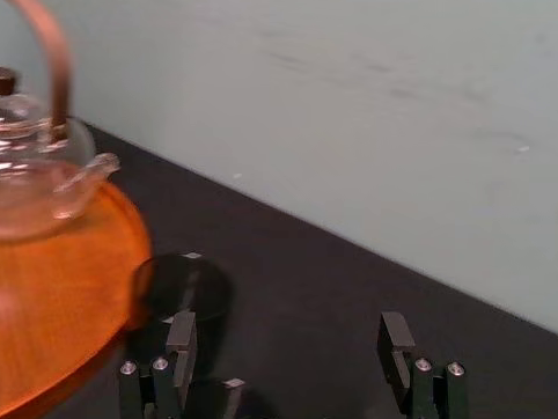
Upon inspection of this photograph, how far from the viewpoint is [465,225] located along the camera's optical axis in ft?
1.49

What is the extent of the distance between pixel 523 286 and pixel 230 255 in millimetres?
288

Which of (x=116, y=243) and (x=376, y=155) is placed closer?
(x=116, y=243)

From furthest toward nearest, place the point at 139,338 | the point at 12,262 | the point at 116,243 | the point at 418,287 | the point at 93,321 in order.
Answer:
the point at 418,287, the point at 116,243, the point at 12,262, the point at 93,321, the point at 139,338

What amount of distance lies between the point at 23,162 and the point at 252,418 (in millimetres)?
246

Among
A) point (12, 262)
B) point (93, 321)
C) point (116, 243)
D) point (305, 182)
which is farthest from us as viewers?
point (305, 182)

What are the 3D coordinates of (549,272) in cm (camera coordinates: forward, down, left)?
(43.8, 6.0, -25.8)

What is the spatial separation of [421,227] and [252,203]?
0.603 feet

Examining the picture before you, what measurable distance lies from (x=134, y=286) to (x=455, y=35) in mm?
337

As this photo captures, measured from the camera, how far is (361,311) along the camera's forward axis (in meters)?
0.40

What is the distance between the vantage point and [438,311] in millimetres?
427

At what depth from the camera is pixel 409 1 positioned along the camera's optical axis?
401 millimetres

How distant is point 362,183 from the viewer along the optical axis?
18.85 inches

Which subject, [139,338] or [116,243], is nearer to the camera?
[139,338]

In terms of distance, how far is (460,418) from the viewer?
144mm

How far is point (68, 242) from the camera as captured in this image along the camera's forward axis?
376 millimetres

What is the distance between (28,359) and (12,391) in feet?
0.08

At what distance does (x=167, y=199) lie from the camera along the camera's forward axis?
479mm

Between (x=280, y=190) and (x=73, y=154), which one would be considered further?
(x=280, y=190)

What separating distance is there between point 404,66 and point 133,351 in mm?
334

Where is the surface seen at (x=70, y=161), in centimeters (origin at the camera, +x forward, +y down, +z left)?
(35.9, -3.8, 16.7)

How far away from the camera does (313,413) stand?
0.30 m

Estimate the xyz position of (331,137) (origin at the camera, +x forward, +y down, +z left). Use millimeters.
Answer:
(474, -76, -55)
